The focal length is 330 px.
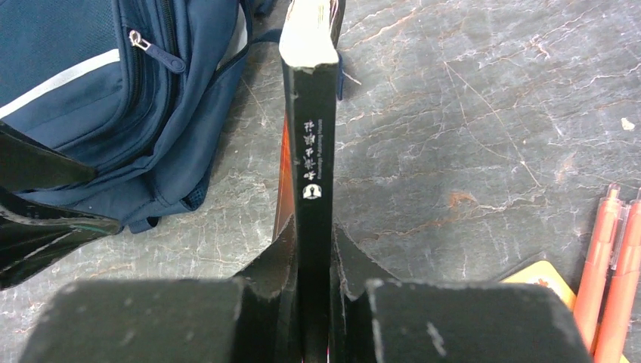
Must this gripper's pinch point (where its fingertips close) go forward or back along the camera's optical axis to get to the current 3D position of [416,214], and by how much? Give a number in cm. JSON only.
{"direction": "forward", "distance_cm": 11.1}

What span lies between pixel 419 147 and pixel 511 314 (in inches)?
9.94

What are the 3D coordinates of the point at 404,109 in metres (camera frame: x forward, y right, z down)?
(0.284, 0.075, -0.064)

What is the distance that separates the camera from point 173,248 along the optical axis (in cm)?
32.6

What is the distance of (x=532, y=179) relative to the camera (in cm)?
24.0

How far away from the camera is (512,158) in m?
0.25

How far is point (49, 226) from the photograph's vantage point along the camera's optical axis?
212mm

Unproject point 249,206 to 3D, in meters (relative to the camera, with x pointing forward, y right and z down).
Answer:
(0.309, -0.065, 0.023)

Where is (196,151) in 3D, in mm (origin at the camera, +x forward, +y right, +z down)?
(295, -111, -28)

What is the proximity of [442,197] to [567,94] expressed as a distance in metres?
0.12

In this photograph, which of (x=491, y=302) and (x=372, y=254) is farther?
(x=372, y=254)

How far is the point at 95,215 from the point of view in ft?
0.80

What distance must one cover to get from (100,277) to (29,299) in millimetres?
92

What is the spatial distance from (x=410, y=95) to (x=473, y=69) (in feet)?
0.18

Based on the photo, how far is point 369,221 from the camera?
0.27 m

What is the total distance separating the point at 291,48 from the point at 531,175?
0.24 metres

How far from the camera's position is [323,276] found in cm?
7.9

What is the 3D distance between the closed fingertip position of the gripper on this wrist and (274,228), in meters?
0.15

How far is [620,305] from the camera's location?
7.76 inches

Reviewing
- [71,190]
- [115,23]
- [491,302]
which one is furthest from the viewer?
[71,190]

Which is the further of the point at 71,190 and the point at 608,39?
the point at 71,190

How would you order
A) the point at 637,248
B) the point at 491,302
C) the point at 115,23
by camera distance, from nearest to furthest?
the point at 491,302, the point at 637,248, the point at 115,23

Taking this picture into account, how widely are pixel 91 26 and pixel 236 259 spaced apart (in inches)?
8.58

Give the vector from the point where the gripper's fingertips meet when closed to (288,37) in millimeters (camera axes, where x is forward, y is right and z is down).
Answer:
(-85, -4, -45)

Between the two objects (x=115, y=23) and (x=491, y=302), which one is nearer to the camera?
(x=491, y=302)

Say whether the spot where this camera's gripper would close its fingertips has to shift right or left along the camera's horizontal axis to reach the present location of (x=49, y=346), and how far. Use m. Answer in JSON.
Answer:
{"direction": "left", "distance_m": 0.024}

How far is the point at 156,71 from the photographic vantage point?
0.837ft
